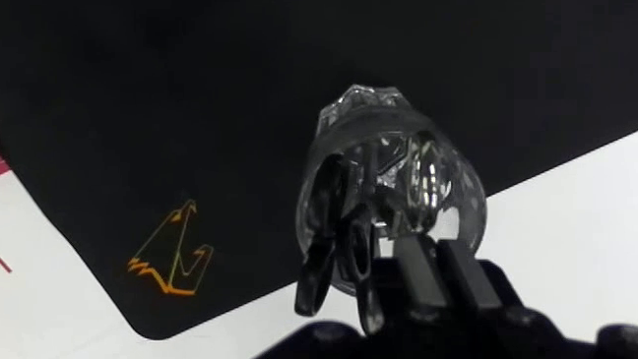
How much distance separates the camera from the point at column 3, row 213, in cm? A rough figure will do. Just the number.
40
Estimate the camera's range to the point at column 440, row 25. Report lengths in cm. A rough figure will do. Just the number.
37
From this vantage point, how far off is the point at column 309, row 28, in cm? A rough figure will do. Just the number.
36
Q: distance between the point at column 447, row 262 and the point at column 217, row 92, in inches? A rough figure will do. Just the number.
10
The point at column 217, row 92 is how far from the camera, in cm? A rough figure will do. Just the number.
38
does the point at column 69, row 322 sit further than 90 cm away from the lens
no
